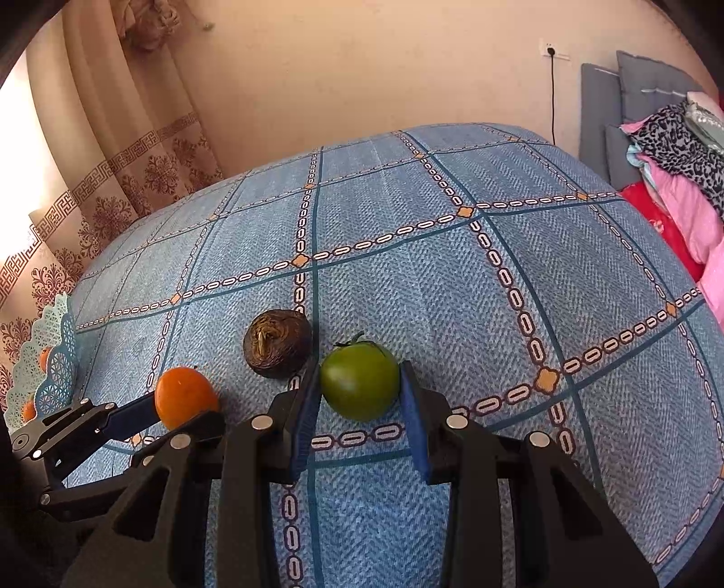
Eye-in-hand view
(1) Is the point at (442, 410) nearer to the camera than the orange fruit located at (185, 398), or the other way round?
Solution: the point at (442, 410)
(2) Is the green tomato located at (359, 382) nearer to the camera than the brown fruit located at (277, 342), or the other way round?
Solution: the green tomato
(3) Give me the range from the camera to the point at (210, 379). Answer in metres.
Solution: around 0.154 metres
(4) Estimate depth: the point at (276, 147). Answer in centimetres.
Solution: around 96.7 centimetres
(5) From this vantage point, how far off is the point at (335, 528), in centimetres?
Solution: around 8.9 centimetres
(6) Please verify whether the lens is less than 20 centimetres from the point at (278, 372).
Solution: yes
